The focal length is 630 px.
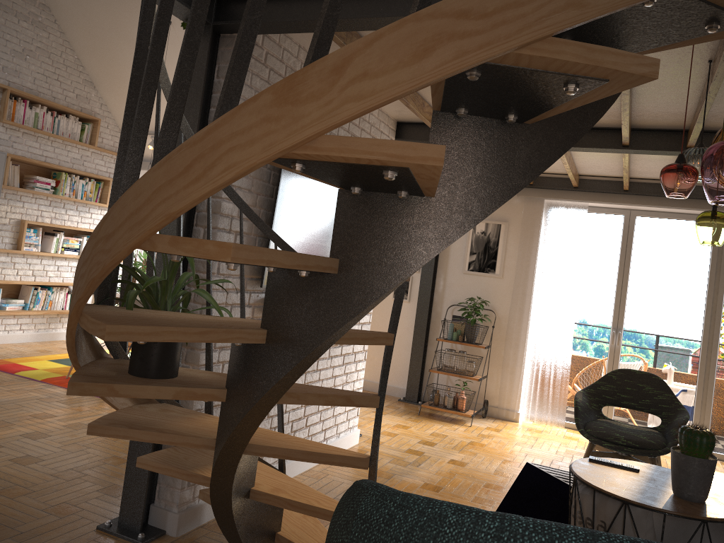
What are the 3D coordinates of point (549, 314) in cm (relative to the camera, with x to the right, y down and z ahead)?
(183, 68, 614)

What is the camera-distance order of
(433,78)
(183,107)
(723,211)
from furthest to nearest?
1. (723,211)
2. (183,107)
3. (433,78)

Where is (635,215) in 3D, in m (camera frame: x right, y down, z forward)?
(2.71, -0.29, 6.21)

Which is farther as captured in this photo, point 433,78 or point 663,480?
point 663,480

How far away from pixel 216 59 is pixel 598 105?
1926 mm

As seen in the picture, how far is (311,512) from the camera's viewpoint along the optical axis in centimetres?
232

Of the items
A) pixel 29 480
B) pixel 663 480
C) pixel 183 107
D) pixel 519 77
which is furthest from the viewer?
pixel 29 480

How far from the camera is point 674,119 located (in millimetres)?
3908

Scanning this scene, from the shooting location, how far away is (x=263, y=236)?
10.8 ft

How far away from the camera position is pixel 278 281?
1.79 metres

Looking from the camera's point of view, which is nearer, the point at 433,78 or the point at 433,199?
the point at 433,78

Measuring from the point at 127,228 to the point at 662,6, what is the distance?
50.7 inches

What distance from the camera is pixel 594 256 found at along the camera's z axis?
633cm

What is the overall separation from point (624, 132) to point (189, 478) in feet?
10.5

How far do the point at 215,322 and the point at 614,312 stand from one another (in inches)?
208

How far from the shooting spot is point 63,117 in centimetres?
735

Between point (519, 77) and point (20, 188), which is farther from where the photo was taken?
point (20, 188)

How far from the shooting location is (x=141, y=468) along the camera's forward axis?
2.83 metres

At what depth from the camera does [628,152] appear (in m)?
4.30

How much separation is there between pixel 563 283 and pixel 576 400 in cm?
186

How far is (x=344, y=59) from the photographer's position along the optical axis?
118cm

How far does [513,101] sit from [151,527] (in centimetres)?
254

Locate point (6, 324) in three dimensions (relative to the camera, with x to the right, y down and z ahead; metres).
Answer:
(-3.92, 0.88, 6.91)
